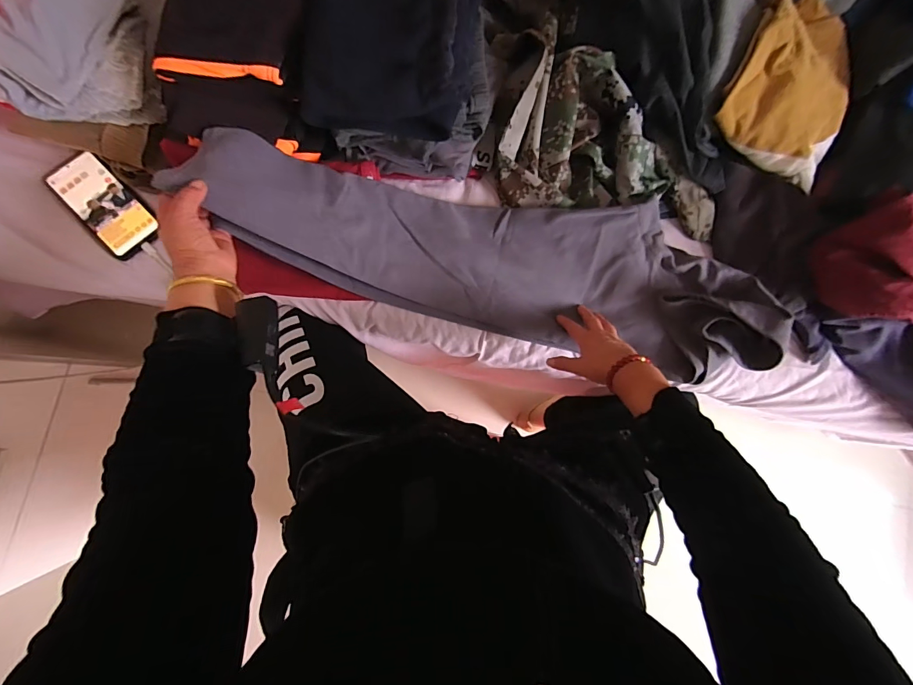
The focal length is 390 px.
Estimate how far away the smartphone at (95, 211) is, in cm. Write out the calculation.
Edge pixels: (62, 163), (142, 248)
Actual span across the line of sight ≈ 16.3 cm
Span in the image = √((142 - 62)² + (248 - 163)²) = 117 px
Distance = focal length × actual span / span in the image = 390 × 16.3 / 117 = 54.3 cm
